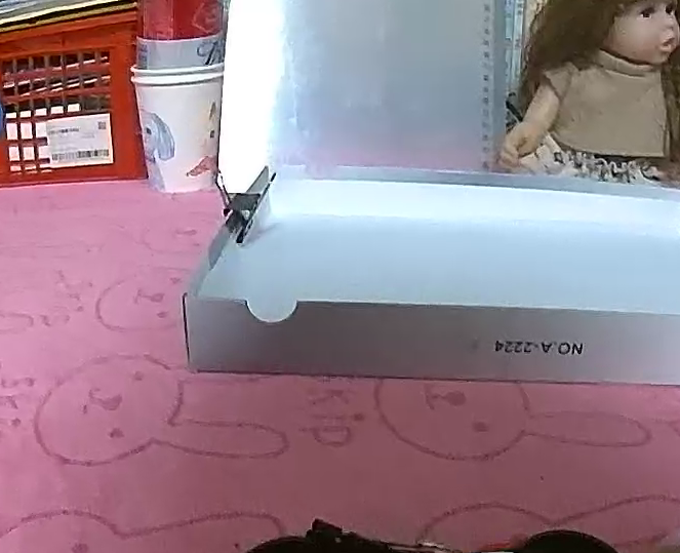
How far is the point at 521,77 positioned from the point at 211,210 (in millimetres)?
274

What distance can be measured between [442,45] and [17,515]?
0.485 metres

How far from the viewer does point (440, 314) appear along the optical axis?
301 millimetres

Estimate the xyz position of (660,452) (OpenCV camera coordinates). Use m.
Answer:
(0.120, 0.065, 0.265)

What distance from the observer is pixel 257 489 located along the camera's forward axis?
250 mm

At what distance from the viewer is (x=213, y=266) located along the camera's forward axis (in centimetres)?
36.6

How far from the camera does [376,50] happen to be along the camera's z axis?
0.591m

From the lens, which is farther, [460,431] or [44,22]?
[44,22]

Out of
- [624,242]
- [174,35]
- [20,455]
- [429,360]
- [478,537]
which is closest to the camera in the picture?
[478,537]

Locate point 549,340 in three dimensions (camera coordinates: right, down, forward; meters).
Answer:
(0.085, 0.025, 0.302)

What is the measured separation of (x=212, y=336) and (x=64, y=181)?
0.395 m

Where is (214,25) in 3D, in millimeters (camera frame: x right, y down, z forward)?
(-97, -191, 555)

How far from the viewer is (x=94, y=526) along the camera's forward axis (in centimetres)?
23.0

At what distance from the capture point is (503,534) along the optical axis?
0.227 m

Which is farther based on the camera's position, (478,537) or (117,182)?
(117,182)

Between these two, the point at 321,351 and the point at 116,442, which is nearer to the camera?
the point at 116,442

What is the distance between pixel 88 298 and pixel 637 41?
0.426 meters

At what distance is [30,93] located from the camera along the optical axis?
61.4cm

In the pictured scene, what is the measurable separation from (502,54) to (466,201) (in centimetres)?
16.6

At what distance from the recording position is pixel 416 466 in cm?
26.2

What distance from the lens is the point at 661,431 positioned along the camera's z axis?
0.912ft

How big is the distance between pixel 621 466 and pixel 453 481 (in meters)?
0.063

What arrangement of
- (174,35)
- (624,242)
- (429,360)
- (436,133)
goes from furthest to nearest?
(436,133), (174,35), (624,242), (429,360)
